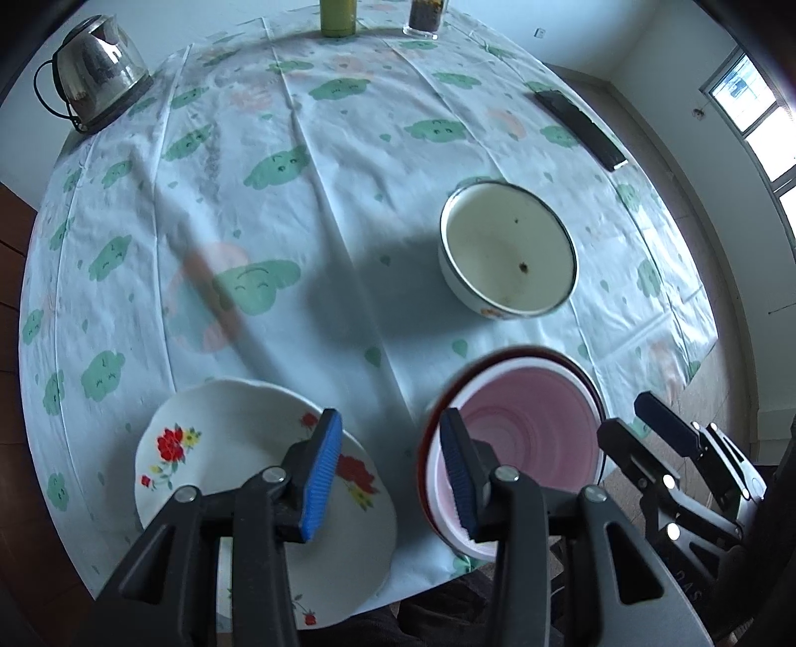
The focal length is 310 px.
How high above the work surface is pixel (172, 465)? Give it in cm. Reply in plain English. Its height is 3 cm.
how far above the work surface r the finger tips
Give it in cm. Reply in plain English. The tips are 7 cm up.
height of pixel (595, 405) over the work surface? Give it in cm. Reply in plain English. It's 6 cm up.
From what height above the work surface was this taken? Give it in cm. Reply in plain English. The camera is at 21 cm.
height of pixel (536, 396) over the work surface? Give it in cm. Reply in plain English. It's 4 cm up.
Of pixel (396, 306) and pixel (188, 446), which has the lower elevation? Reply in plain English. Pixel (396, 306) is lower.
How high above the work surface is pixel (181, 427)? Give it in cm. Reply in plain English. It's 3 cm up.
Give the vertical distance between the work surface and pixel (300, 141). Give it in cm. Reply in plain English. It's 0 cm up.
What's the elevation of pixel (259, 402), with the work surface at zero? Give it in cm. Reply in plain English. It's 4 cm up.
